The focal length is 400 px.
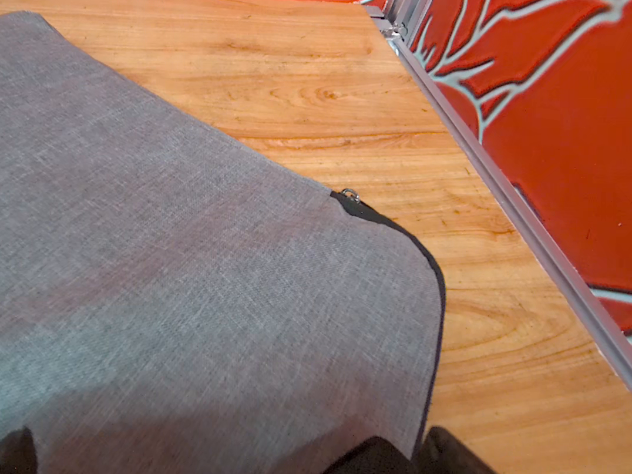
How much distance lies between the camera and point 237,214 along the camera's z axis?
7.17 inches

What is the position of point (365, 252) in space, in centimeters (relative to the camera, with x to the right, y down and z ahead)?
(2.1, 0.7, 20.1)

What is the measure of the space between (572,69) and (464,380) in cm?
24.3

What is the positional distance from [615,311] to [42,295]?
35.6 cm

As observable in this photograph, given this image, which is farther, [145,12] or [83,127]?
[145,12]

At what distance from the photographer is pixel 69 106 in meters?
0.183

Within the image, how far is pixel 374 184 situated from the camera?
28.4 centimetres

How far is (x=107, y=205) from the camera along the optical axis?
6.06 inches

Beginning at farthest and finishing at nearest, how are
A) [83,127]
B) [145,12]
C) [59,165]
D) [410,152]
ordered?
1. [145,12]
2. [410,152]
3. [83,127]
4. [59,165]

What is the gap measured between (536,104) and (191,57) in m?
0.289

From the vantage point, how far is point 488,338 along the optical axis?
23.9 centimetres

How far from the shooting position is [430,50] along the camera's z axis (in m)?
0.483

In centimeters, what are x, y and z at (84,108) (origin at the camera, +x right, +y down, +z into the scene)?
(-12.1, -6.3, 18.7)

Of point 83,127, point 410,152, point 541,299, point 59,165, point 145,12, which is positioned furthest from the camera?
point 145,12

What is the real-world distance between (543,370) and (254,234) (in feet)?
0.557

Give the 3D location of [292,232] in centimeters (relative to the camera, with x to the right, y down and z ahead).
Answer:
(-1.3, -0.2, 18.7)

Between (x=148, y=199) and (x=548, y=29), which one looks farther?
(x=548, y=29)

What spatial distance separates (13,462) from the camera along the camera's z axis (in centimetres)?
7.5

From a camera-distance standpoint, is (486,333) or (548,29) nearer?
(486,333)

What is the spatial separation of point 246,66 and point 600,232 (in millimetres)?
292

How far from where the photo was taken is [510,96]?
1.267 feet

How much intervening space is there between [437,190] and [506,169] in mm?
121

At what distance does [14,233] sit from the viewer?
128 mm
